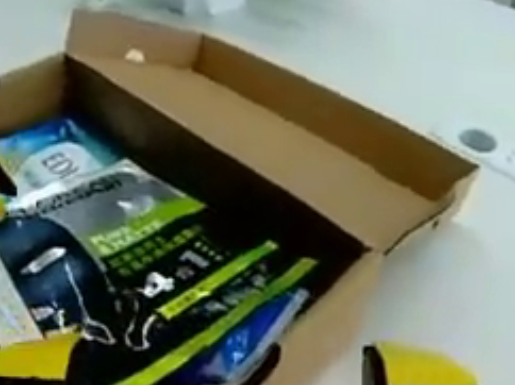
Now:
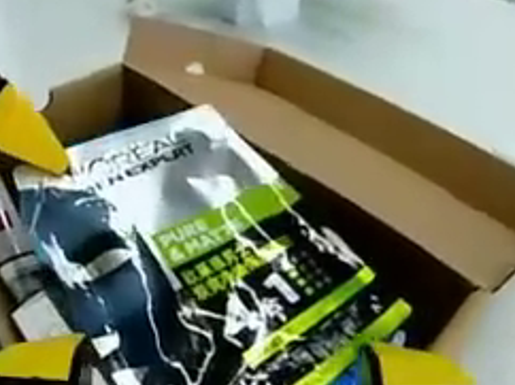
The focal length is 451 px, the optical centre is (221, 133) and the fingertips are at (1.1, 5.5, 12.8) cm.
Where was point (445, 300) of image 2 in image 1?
[339, 260]
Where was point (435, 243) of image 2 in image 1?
[337, 211]
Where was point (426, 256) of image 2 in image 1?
[326, 222]
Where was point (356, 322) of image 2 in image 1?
[265, 276]
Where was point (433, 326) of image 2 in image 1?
[325, 280]
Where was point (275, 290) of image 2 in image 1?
[188, 261]
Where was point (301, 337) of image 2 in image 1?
[212, 292]
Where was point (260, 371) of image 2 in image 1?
[172, 321]
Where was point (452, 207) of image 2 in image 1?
[374, 183]
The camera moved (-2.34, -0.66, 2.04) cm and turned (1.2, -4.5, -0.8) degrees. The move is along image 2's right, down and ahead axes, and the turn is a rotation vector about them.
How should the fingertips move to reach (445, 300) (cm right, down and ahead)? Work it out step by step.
Match in image 1: (339, 260)
Lens distortion: too large to triangulate
Depth by eye ≈ 15.8 cm
Right of the camera ≈ 9.1 cm
Down from the camera ≈ 6.8 cm
From the fingertips = (right, down, depth) − fingertips = (9.1, 6.8, 15.8) − (1.1, 5.5, 12.8) = (8.0, 1.3, 3.0) cm
Between the fingers? no
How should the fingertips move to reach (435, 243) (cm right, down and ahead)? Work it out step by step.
Match in image 1: (337, 211)
Lens distortion: too large to triangulate
Depth by eye ≈ 17.6 cm
Right of the camera ≈ 9.2 cm
Down from the camera ≈ 4.8 cm
From the fingertips = (right, down, depth) − fingertips = (9.2, 4.8, 17.6) − (1.1, 5.5, 12.8) = (8.1, -0.7, 4.8) cm
Between the fingers? no
